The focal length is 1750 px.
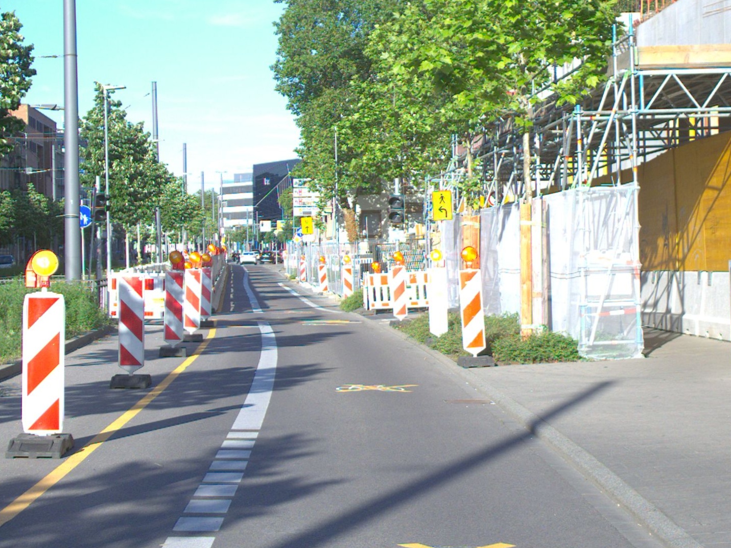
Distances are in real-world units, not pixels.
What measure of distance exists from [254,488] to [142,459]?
1736mm

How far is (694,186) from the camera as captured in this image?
28.7 m

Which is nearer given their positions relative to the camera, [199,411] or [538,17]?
[199,411]

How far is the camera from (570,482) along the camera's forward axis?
1169 cm

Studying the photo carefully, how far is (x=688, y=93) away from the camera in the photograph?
25817 mm

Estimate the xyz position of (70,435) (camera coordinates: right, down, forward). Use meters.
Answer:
(-2.23, 1.22, 13.21)

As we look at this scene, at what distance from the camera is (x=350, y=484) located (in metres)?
11.6

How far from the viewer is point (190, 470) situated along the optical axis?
39.7 feet

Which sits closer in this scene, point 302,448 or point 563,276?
point 302,448

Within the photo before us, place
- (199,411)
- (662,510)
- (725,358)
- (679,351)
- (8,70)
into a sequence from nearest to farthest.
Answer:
(662,510) → (199,411) → (725,358) → (679,351) → (8,70)

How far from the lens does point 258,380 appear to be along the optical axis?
67.6ft

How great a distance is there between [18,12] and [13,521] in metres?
19.4

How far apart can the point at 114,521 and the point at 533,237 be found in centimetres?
1967

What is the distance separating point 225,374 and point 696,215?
10178 mm

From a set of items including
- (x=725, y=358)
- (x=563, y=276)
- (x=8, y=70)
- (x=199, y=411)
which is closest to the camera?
(x=199, y=411)

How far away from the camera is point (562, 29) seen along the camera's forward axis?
2430cm

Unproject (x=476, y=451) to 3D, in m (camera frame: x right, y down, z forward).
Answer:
(0.86, 1.35, 13.42)

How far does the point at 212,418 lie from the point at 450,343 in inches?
482

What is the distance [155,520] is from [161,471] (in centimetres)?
221

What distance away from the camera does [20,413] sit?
52.5 feet

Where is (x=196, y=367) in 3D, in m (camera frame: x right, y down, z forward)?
(-2.18, 1.20, 22.60)

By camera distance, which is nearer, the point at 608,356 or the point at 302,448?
the point at 302,448

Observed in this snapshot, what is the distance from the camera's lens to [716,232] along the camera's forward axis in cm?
2716
